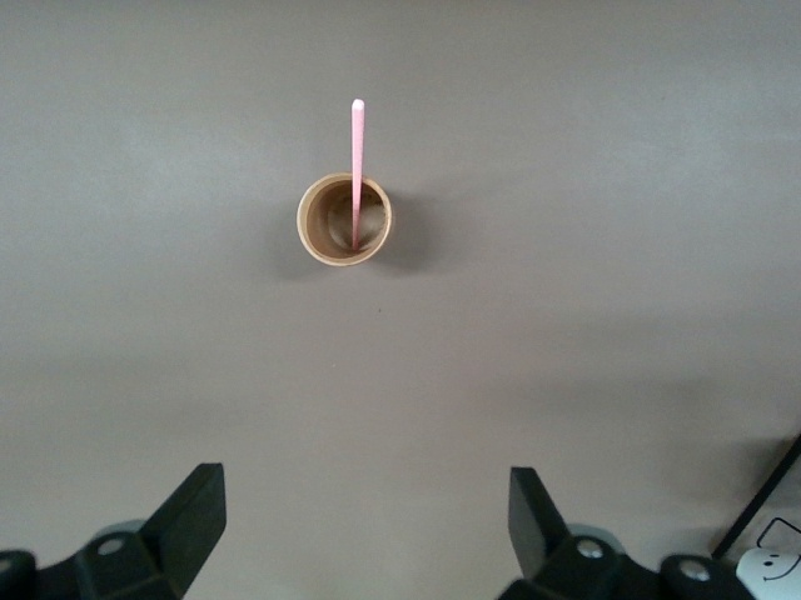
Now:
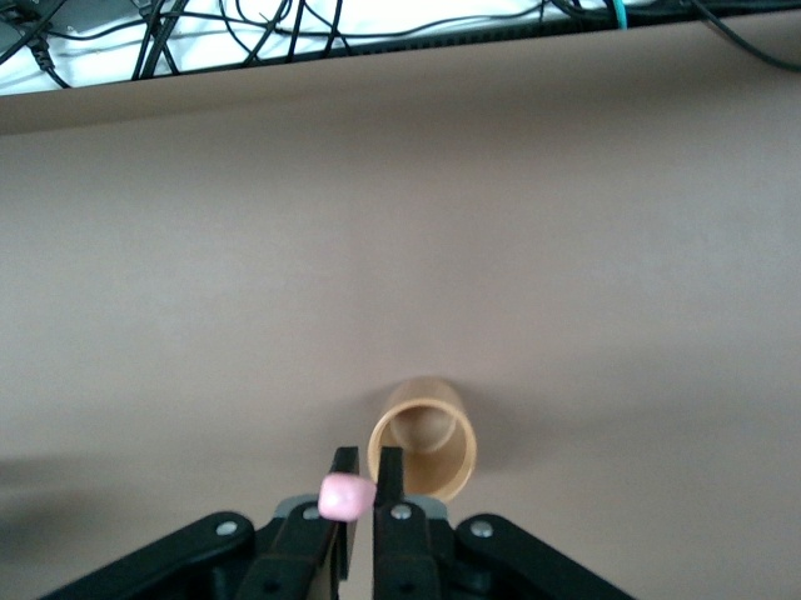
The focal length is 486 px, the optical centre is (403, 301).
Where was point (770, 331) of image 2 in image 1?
[678, 162]
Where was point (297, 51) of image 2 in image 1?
out of view
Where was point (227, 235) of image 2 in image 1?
[186, 43]
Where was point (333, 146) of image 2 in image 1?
out of view
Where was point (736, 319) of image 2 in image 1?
[650, 149]
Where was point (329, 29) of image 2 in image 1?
out of view
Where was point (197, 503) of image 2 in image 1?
[163, 296]
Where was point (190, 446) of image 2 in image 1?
[156, 246]
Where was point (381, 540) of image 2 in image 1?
on the gripper
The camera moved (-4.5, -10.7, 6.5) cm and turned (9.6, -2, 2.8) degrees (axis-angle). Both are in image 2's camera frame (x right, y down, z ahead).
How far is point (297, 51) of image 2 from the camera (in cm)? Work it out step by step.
Same point in image 1: out of view, so can't triangulate
Depth by eye ≈ 49.3 cm
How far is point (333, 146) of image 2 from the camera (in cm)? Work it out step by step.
Same point in image 1: out of view, so can't triangulate
Depth by eye ≈ 48.6 cm
